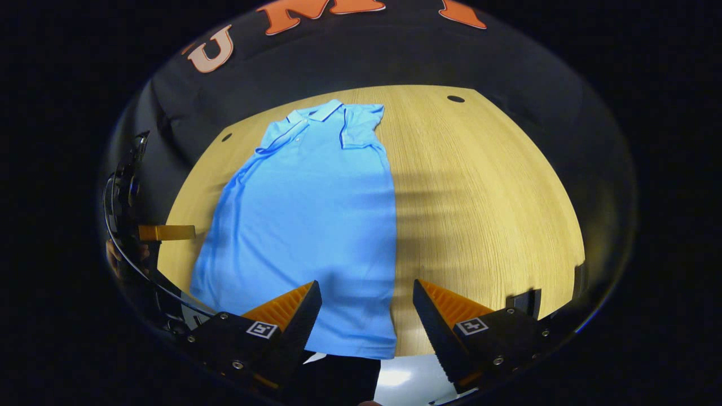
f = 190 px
Question: Is the spot at x=488, y=194 more distant from the camera than 40 centimetres? (yes/no)
Answer: No

Question: Say which is nearer to the lens: the spot at x=257, y=101 or the spot at x=342, y=235.
Answer: spot at x=342, y=235

Question: Not the pixel distance, the real one: how far is the spot at x=339, y=289 from the spot at x=257, y=101? (Unit: centimetres) Leave out the unit.
Answer: 76.7

Question: How far is the spot at x=378, y=264 from where the picture was taken? (Unit: centimetres) Leave out the unit.
Answer: 20.1

Question: From where the camera sits, does the spot at x=432, y=310 lie nearer than the spot at x=339, y=289? (yes/no)
Answer: Yes

Question: What's the camera's distance to the spot at x=373, y=314? (Unit: centimetres) Leave out the unit.
Answer: 16.9

Question: Estimate the true distance between the spot at x=342, y=235 and the spot at x=488, y=194. (Unit: centimetres) Leave out the unit.
Answer: 22.4

